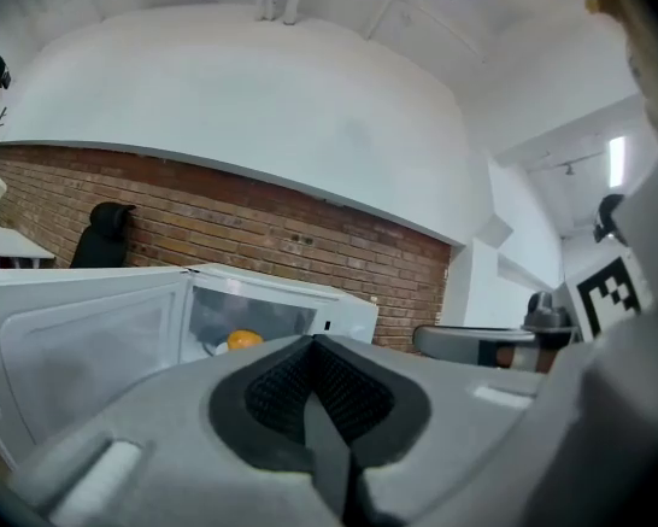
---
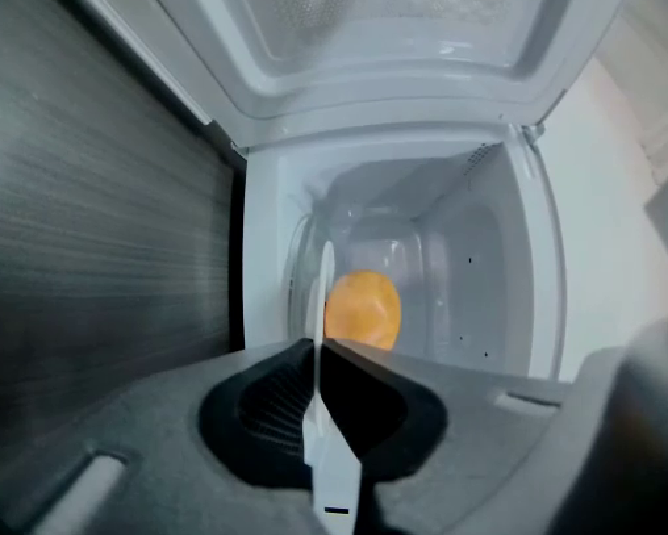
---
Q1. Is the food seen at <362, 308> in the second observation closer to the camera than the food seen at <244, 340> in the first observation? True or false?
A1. true

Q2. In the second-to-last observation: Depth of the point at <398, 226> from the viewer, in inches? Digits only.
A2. 43.1

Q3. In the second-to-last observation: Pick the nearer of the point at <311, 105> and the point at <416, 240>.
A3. point at <311, 105>

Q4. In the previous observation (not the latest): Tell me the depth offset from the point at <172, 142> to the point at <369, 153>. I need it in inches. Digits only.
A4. 12.1

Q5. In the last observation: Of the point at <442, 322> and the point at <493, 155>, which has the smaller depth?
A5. point at <493, 155>

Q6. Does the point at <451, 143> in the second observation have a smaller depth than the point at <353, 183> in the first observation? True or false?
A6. true

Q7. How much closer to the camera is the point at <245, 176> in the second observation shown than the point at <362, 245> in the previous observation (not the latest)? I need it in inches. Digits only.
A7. 33.7

